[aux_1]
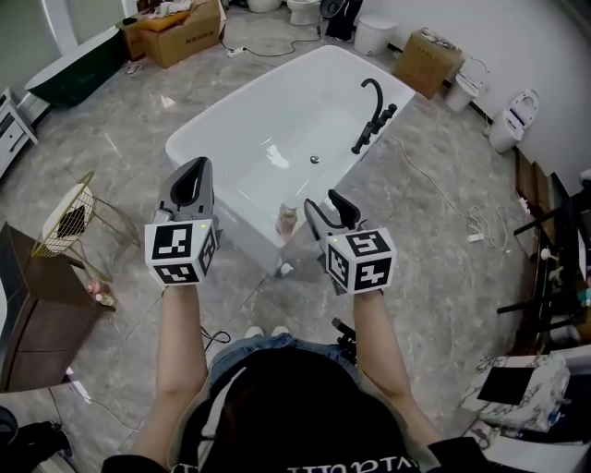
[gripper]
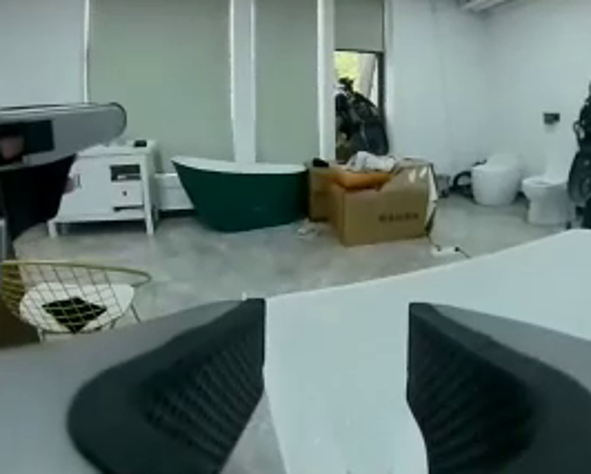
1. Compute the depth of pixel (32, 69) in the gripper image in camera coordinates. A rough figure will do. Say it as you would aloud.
two hundred seventy-nine centimetres
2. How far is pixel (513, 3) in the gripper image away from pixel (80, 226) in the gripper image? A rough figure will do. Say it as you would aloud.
five hundred thirty-nine centimetres
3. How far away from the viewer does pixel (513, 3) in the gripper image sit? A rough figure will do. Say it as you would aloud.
two hundred seventy-five centimetres
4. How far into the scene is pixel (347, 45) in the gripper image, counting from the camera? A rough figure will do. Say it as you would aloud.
three hundred thirty-one centimetres
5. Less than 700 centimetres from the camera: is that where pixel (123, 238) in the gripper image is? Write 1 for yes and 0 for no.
1
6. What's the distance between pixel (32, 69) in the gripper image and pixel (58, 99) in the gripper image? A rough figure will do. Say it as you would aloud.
forty-four centimetres
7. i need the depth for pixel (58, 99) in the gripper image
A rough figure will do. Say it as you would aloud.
two hundred ninety-six centimetres
